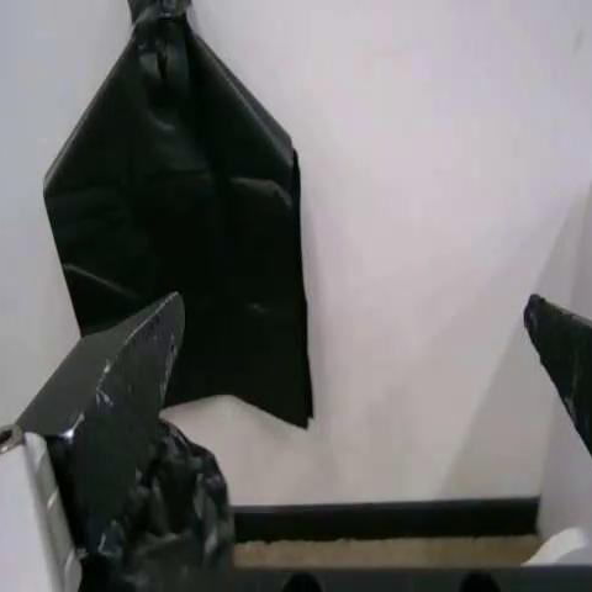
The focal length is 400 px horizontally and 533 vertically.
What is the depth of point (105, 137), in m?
0.443
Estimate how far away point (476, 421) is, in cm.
56.1
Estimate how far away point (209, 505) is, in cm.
36.2
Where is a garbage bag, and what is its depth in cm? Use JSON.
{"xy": [172, 185], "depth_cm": 46.8}
